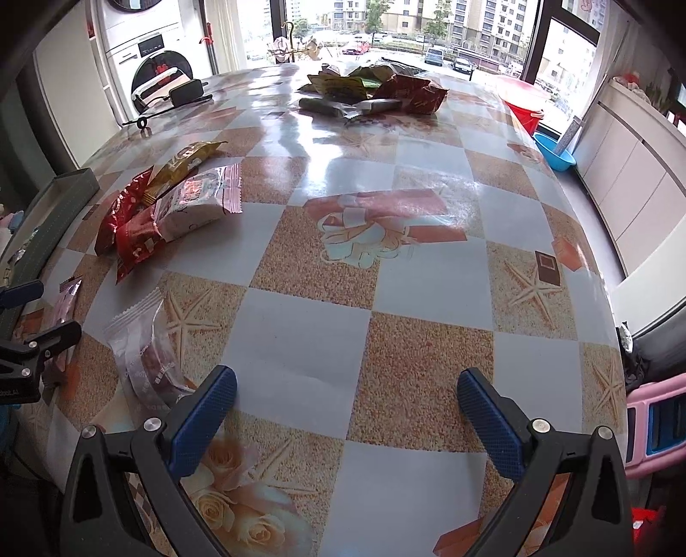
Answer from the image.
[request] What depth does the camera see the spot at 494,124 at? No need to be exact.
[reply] around 26 cm
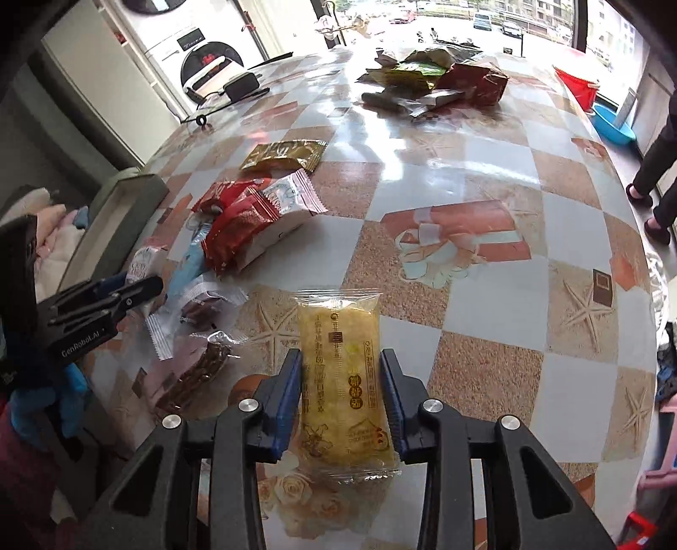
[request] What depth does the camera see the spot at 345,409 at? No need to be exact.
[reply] around 11 cm
